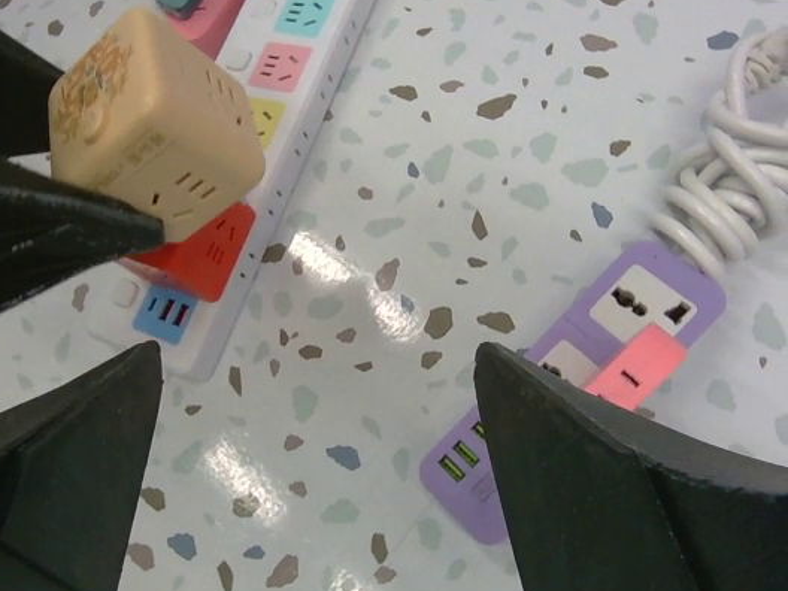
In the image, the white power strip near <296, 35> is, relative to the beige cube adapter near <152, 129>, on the right.
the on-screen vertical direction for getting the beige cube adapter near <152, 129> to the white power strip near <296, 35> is up
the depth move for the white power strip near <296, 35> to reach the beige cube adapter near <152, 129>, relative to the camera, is closer
